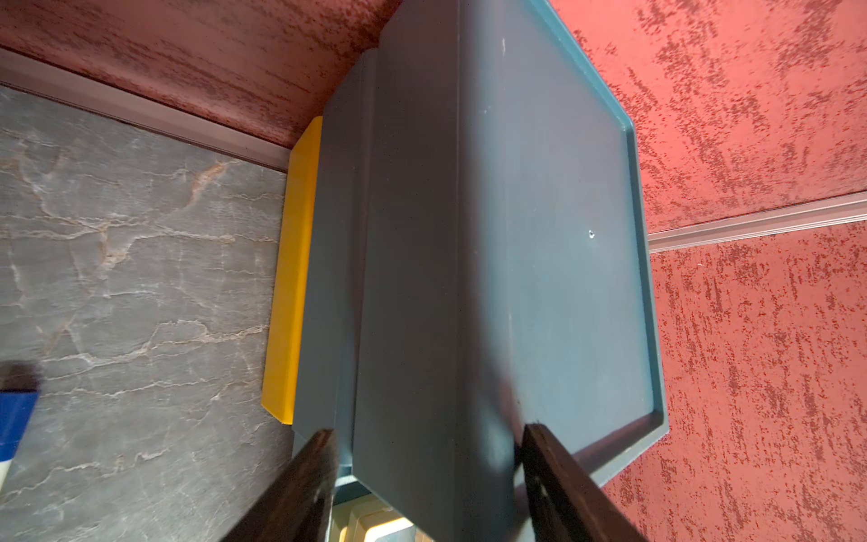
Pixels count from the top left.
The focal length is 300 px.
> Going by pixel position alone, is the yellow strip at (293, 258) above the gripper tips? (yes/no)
Yes.
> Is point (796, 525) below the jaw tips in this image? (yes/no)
Yes.
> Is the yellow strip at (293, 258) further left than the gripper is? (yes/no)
Yes.
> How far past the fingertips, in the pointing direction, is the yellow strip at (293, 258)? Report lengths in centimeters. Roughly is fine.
14 centimeters.
